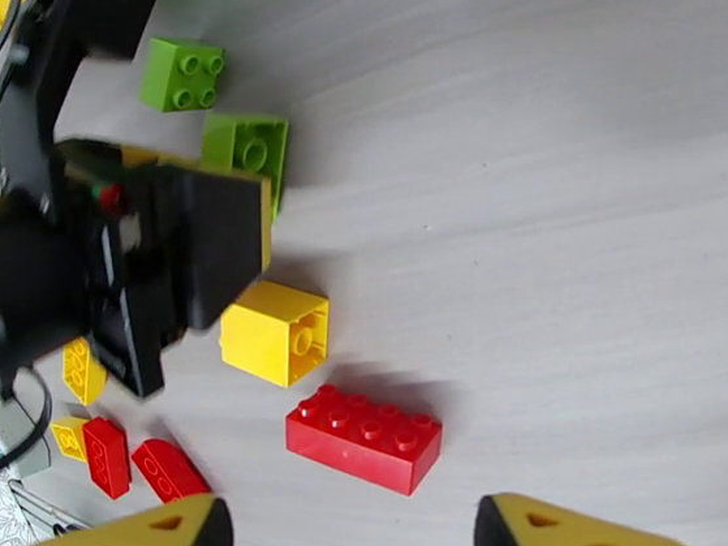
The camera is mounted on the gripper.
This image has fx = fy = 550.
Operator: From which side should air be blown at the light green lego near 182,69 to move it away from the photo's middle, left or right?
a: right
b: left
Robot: a
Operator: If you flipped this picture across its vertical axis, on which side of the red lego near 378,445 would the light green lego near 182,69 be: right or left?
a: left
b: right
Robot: b
